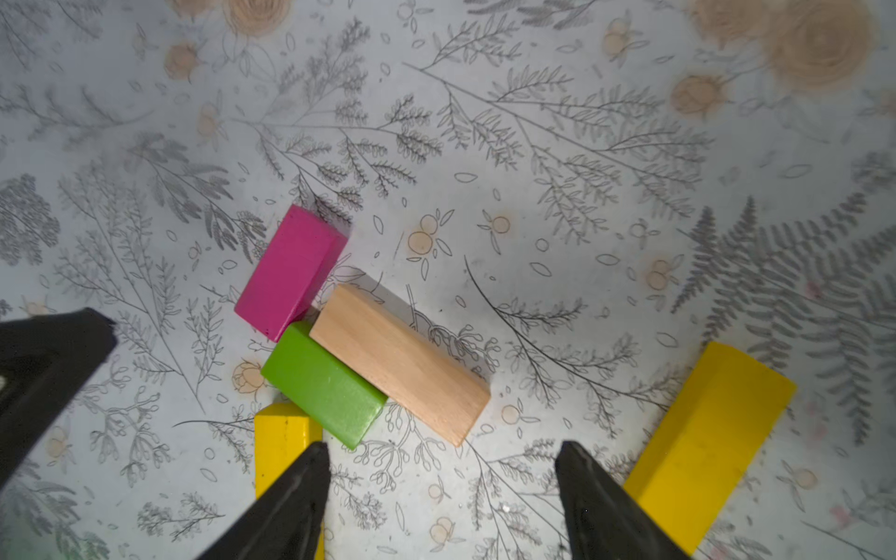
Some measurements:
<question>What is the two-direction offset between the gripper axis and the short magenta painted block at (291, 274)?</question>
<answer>The move is 7.8 centimeters left and 1.9 centimeters up.</answer>
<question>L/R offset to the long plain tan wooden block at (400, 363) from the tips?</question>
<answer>Estimate: 2.2 centimeters left.</answer>
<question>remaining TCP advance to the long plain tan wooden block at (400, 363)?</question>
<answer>Estimated 5.7 centimeters.</answer>
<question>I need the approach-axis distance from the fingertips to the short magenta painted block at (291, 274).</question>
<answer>Approx. 8.0 centimeters.</answer>
